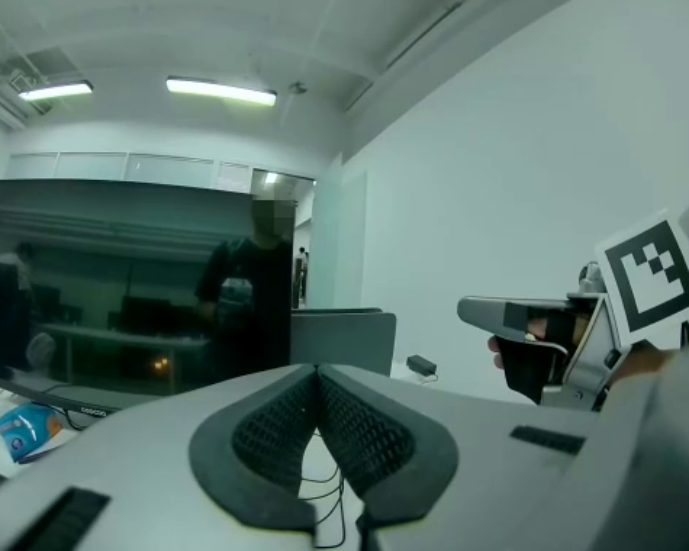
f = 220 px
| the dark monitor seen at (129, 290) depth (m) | 0.23 |
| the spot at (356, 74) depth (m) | 2.57 |
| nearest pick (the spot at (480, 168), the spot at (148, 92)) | spot at (480, 168) |
